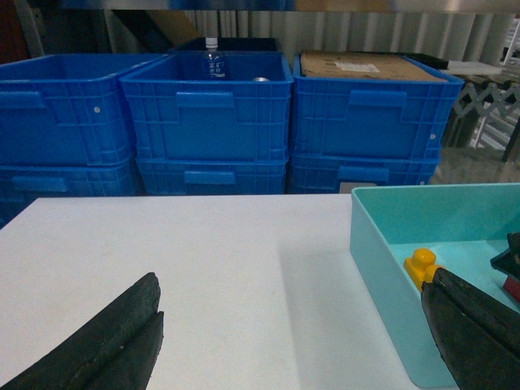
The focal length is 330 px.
<question>Align with the blue box at x=382, y=244: left or right?</question>
<answer>right</answer>
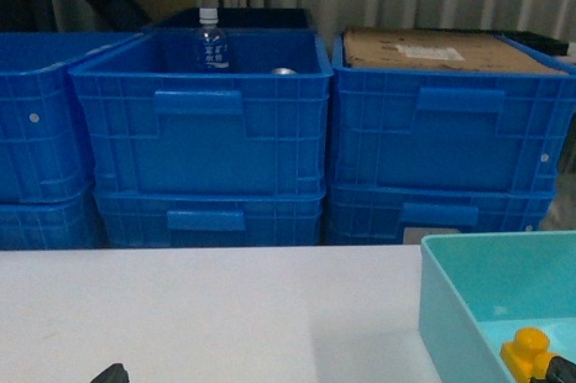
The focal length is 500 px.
<question>Align with the yellow brick at x=527, y=355: left or right?</question>
<answer>right</answer>
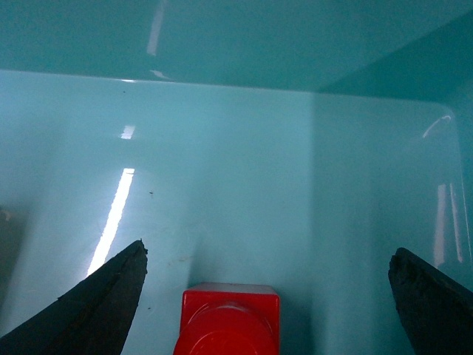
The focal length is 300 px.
<question>Align with the red block: left or right?</question>
<answer>left</answer>
